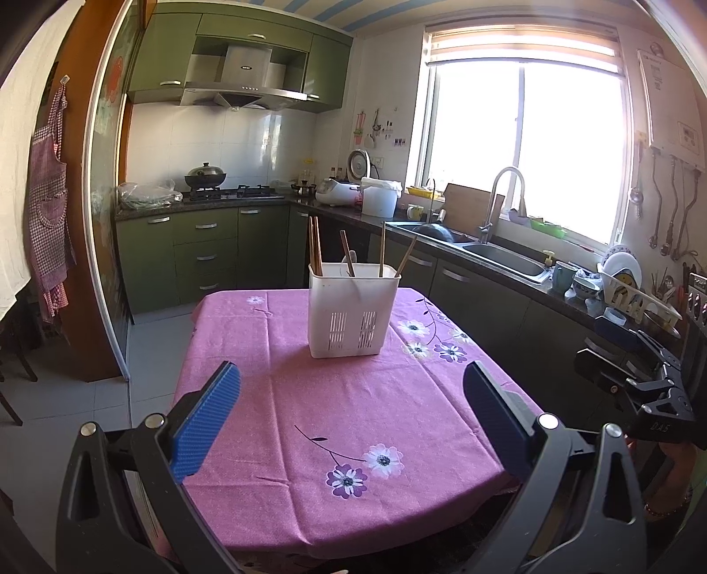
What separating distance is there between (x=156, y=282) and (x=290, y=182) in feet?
4.749

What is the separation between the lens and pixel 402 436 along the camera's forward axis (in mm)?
332

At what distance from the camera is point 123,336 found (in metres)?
1.180

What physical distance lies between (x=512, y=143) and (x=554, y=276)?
99.3 cm

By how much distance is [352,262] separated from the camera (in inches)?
18.16

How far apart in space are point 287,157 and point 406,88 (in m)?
1.262

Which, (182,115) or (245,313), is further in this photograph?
(182,115)

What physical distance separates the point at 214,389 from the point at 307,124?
2739 mm

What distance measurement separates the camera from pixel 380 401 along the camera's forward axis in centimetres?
39.2

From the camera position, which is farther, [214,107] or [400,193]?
[214,107]

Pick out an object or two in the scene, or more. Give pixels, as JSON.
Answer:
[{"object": "window", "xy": [526, 146]}]

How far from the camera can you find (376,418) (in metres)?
0.360

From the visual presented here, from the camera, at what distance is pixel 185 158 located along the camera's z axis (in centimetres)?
170.8

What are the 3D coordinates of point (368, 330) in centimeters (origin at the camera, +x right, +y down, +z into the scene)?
(3.0, 7.0, 46.8)

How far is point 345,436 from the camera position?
0.325 m

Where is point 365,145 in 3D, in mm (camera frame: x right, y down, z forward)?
(115, -1156, 1975)

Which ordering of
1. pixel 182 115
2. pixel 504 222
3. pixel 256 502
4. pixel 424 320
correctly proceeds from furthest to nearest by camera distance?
pixel 182 115
pixel 504 222
pixel 424 320
pixel 256 502

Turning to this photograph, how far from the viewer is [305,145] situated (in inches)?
92.17
